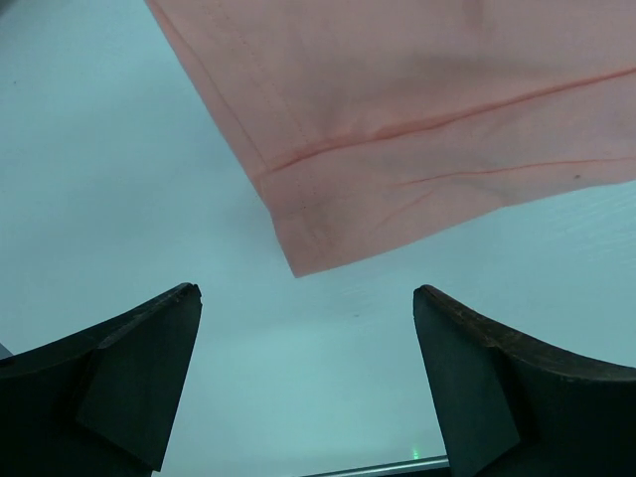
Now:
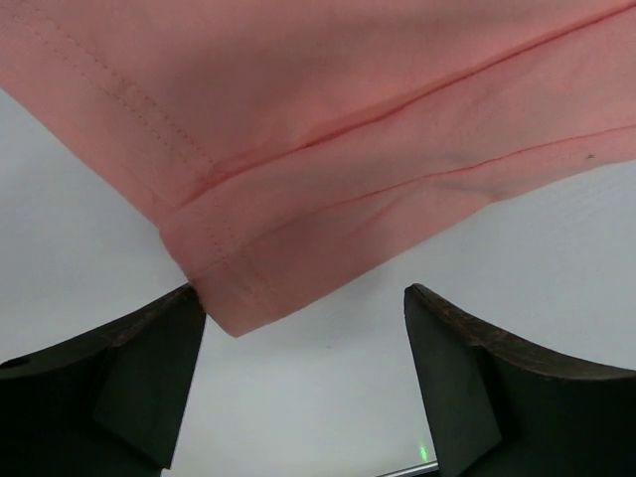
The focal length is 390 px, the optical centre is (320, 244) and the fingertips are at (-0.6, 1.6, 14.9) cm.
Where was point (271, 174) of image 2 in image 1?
[349, 158]
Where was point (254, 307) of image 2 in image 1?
[316, 253]
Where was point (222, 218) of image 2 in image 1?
[307, 184]
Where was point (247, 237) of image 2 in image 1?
[323, 198]
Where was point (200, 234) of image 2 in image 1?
[288, 192]
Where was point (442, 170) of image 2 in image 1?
[470, 171]
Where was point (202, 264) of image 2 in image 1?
[284, 216]
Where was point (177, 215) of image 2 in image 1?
[273, 176]
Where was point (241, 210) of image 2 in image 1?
[322, 180]
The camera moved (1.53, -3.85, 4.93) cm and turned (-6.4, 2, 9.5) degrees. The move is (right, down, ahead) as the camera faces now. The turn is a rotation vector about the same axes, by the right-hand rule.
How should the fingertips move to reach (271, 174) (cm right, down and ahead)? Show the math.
In image 1: (349, 158)
Lens distortion: small
Without the rotation = (349, 158) rotated by (6.4, -2, -9.5) degrees = (317, 109)
Parallax in y = 109 − 174 = -65 px
Pixels from centre = 109 − 244 = -135 px
Depth = (focal length × move down − pixels from centre × move ahead) / parallax = (390 × (-3.85) − (-135) × 4.93) / (-65) = (-1501.5 − (-665.55)) / (-65) = -835.95 / (-65) = 12.9 cm
Right of the camera = (x − centre x) × depth / focal length = (271 − 320) × 12.9 / 390 = -1.6 cm
Down from the camera = (y − centre y) × depth / focal length = (174 − 244) × 12.9 / 390 = -2.3 cm
From the fingertips = (right, down, depth) − fingertips = (-1.6, -2.3, 12.9) − (-0.6, 1.6, 14.9) = (-1.0, -3.9, -2.0) cm
Would closing now pinch that exact spot? no
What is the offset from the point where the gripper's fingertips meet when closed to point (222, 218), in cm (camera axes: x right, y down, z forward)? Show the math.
In image 1: (307, 184)
Lens distortion: small
Without the rotation = (307, 184) rotated by (6.4, -2, -9.5) degrees = (279, 143)
Parallax in y = 143 − 218 = -75 px
Pixels from centre = 143 − 244 = -101 px
Depth = (focal length × move down − pixels from centre × move ahead) / parallax = (390 × (-3.85) − (-101) × 4.93) / (-75) = (-1501.5 − (-497.93)) / (-75) = -1003.57 / (-75) = 13.4 cm
Right of the camera = (x − centre x) × depth / focal length = (222 − 320) × 13.4 / 390 = -3.4 cm
Down from the camera = (y − centre y) × depth / focal length = (218 − 244) × 13.4 / 390 = -0.9 cm
From the fingertips = (right, down, depth) − fingertips = (-3.4, -0.9, 13.4) − (-0.6, 1.6, 14.9) = (-2.8, -2.5, -1.5) cm
Would closing now pinch that exact spot? no
